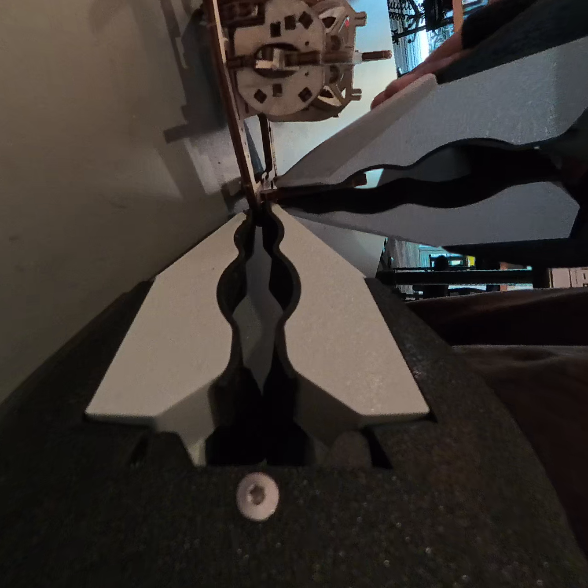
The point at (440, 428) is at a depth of 2.7 inches.
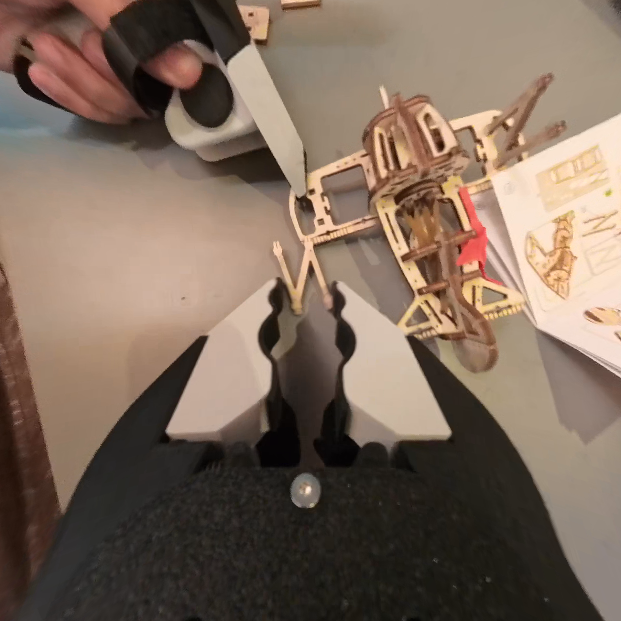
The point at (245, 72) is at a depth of 4.6 inches.
